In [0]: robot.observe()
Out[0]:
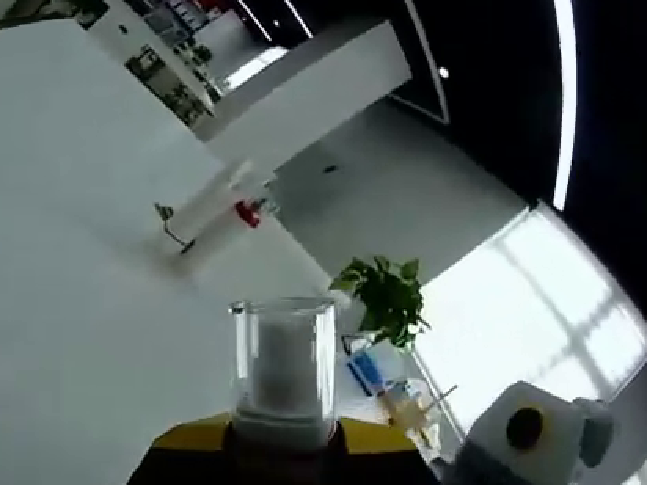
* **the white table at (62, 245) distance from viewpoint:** 24 cm.
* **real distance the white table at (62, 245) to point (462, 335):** 269 cm.
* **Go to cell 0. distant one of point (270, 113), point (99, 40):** Point (270, 113).
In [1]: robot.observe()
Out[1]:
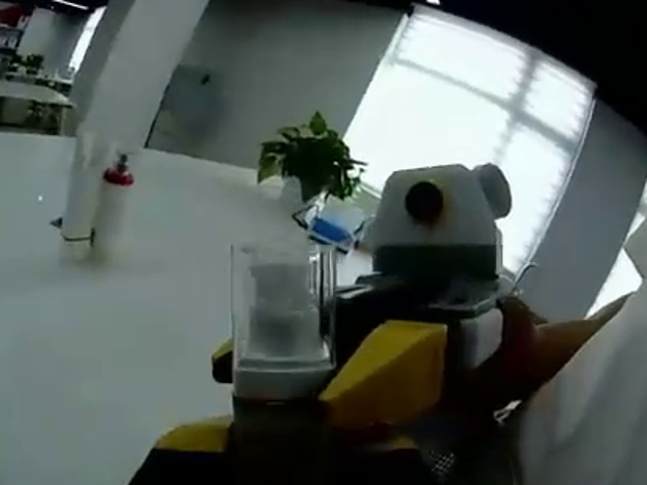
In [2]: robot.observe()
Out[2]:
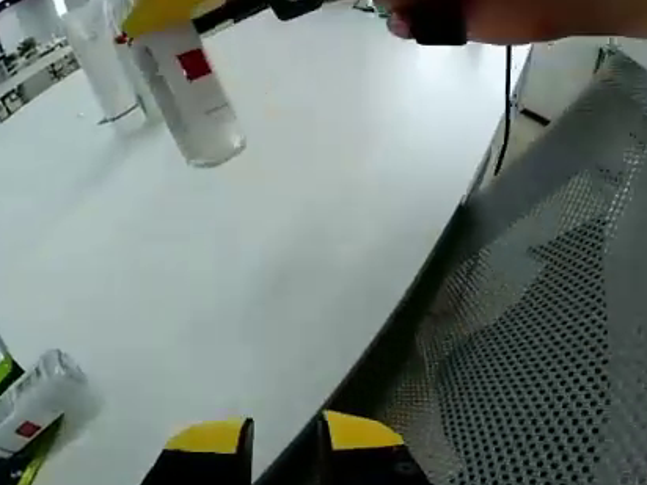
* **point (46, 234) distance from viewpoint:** 24 cm.
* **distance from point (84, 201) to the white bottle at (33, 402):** 22 cm.
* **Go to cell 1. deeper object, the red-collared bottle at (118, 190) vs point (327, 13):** Point (327, 13).
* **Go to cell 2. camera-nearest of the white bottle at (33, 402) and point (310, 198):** The white bottle at (33, 402).
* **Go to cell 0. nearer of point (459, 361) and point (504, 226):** Point (459, 361).
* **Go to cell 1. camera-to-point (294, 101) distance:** 284 cm.
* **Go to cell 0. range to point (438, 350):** 246 cm.
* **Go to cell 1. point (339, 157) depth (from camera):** 120 cm.
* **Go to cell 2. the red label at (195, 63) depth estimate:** 13 cm.
